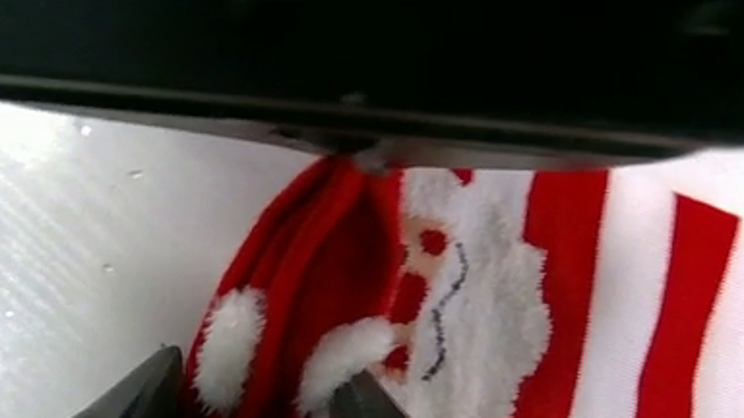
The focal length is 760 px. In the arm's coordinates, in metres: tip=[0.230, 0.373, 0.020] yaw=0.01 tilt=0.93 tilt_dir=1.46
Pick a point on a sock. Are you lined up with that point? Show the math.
Sock: at (599, 333)
Going straight down, the gripper lands at: (254, 371)
Gap right in the picture: about 0.080 m
Gap up in the picture: about 0.006 m
Picture right, in the arm's axes = (cos(yaw), sin(yaw)) = (cos(0.01), sin(0.01)) = (1.000, 0.010)
Picture up, in the arm's axes = (-sin(yaw), cos(yaw)) = (-0.010, 1.000)
Move = gap right * picture right + gap up * picture up = 0.080 * (1.000, 0.010) + 0.006 * (-0.010, 1.000) = (0.080, 0.007) m
New position = tip + move = (0.230, 0.373) + (0.080, 0.007) = (0.310, 0.380) m
Length of the move = sqrt(0.080^2 + 0.007^2) = 0.080 m
Lined up (within 0.02 m)? 0.080 >= 0.02, so no
